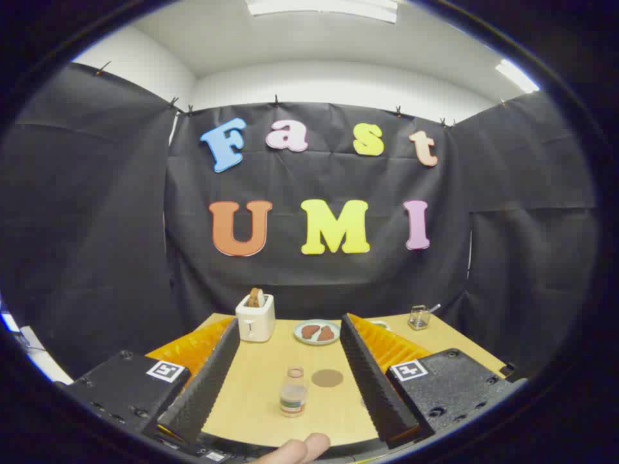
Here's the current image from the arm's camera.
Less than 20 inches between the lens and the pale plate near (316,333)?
no
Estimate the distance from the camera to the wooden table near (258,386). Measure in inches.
16.4 inches
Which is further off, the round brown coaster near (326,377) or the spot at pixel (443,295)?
the spot at pixel (443,295)
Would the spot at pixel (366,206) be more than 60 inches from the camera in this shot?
no
